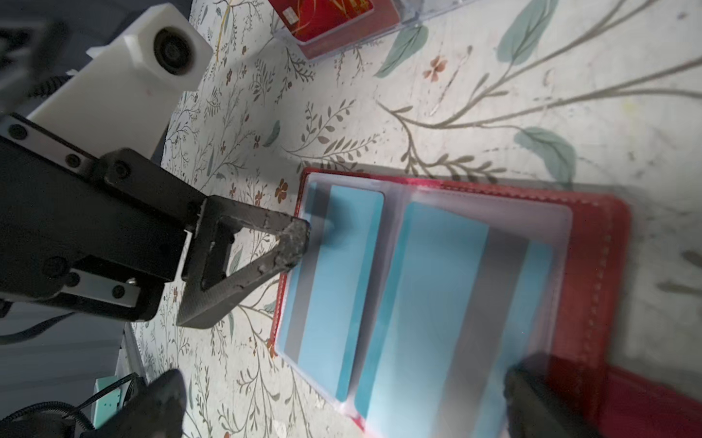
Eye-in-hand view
I'm checking: the credit cards at 337,271 further than 62 millimetres from the camera? Answer yes or no.

Yes

Camera-to-surface at 45,421 range in mm? Roughly is fine.

Somewhere near 341 millimetres.

Please give distance of the credit cards at 337,271 from the surface at 512,233. Use mm. Roughly is fine.

The distance is about 79 millimetres.

